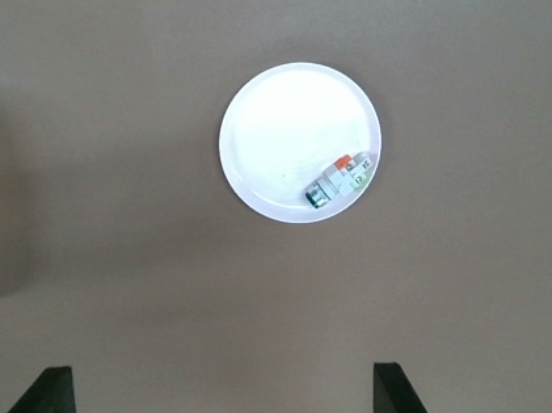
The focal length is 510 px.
Prompt: Would you say the white plate at (x=299, y=116) is left or right of the gripper?
Response: right

Prompt: what's the forward distance to the white plate at (x=299, y=116) from the fingertips along the tool axis
No need to be exact.
Response: 43 cm

Prompt: how far up or down should you move the gripper, in its own frame, to line up on the white plate at (x=299, y=116)? No need to be exact.
Response: 9 cm up

